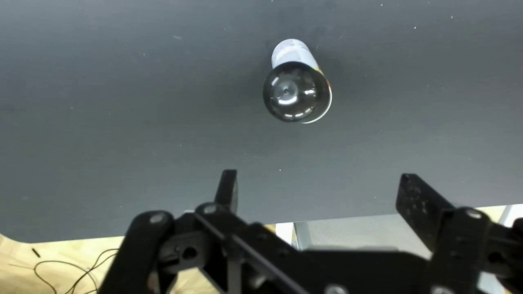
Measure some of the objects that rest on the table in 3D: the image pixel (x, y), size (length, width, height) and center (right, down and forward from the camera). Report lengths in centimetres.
- spray can with black cap: [296, 89]; [6.2, 4.4, 18.7]; [3.2, -8.9, 32.2] cm

